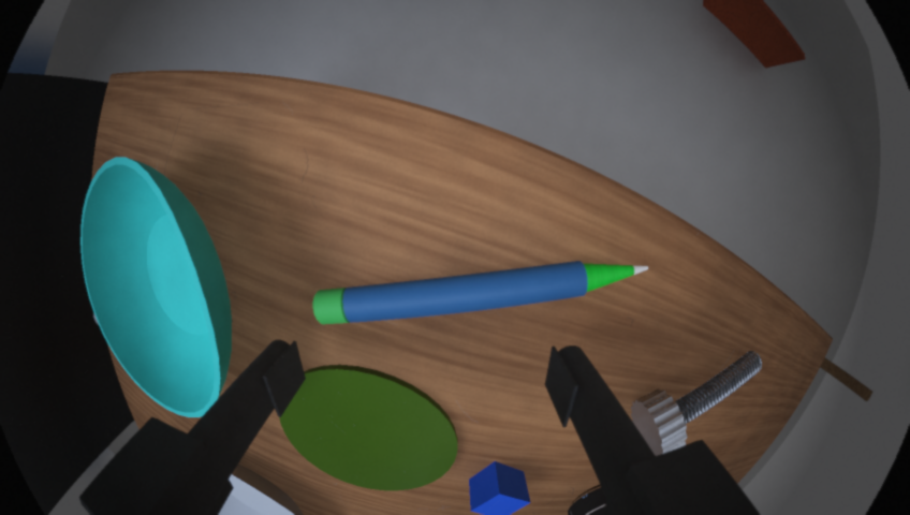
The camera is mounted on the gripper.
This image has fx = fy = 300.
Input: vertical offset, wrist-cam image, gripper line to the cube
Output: 8.5 cm down.
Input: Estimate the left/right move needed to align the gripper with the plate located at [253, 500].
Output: 16.6 cm left.
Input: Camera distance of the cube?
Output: 12.2 cm.
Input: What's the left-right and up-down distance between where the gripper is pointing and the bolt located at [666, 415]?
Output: 11.3 cm right, then 3.8 cm down.
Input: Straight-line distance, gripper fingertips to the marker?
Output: 3.1 cm.
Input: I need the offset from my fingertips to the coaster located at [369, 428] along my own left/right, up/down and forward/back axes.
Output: 3.0 cm left, then 5.4 cm down, then 2.0 cm forward.
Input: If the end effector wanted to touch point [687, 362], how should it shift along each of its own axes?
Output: 14.5 cm right, then 2.9 cm down, then 2.2 cm forward.
